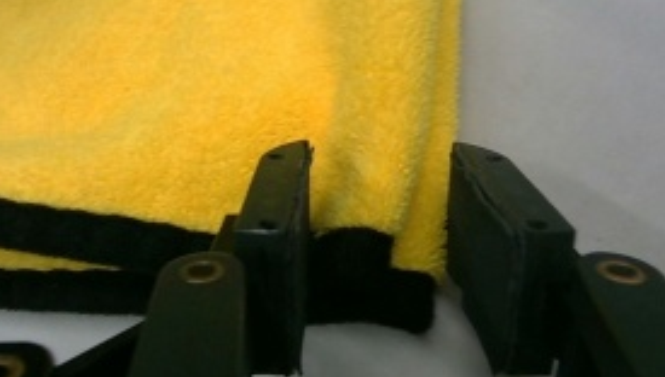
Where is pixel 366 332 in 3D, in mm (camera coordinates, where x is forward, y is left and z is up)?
(102, -6, -27)

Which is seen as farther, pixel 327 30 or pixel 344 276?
pixel 327 30

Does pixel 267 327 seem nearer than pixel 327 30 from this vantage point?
Yes

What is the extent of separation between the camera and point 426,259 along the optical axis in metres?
0.093

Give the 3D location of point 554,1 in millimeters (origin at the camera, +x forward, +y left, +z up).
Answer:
(137, -60, 50)

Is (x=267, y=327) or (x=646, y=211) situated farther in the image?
(x=646, y=211)

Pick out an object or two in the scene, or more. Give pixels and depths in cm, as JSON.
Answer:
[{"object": "cloth", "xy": [124, 44], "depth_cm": 13.6}]

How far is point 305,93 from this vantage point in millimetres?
110

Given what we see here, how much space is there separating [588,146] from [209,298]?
93 mm

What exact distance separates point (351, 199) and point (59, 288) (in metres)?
0.061

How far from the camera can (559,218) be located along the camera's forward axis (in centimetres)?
7.1

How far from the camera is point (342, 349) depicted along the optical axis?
0.352 ft

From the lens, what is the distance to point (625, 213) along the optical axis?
110 mm

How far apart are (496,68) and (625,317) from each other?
0.086 m

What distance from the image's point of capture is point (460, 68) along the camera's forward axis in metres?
0.134

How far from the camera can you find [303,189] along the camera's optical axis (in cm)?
8.5

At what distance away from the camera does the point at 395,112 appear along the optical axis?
0.096m

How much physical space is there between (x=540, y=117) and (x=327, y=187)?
2.31 inches
